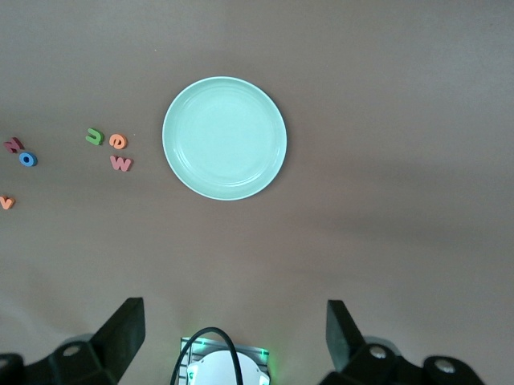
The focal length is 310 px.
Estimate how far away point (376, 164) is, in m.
0.52
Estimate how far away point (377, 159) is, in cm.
51.7
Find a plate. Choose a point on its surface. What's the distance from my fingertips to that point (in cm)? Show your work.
Where the fingertips would meet: at (238, 306), depth ≈ 16.4 cm
Plate: at (226, 139), depth ≈ 51.5 cm
Ahead = object depth − fingertip depth = 51.5 − 16.4 = 35.1 cm
Right of the fingertips ≈ -4.4 cm
Down from the fingertips ≈ -14.9 cm
Straight-line distance = √(ahead² + right² + down²) = √(35.1² + (-4.4)² + (-14.9)²) = 38.4 cm
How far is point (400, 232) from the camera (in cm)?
56.2
